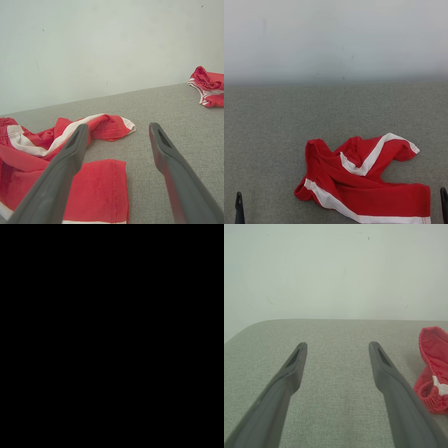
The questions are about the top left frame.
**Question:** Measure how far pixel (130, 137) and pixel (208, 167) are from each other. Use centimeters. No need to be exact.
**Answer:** roughly 13 cm

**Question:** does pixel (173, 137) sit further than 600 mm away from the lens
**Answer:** nope

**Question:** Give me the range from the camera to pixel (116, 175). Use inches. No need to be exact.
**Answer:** roughly 7 in

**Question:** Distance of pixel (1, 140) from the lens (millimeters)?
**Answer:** roughly 243 mm

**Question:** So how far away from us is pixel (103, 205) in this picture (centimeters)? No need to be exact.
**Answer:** roughly 16 cm

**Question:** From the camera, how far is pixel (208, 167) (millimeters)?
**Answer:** roughly 191 mm

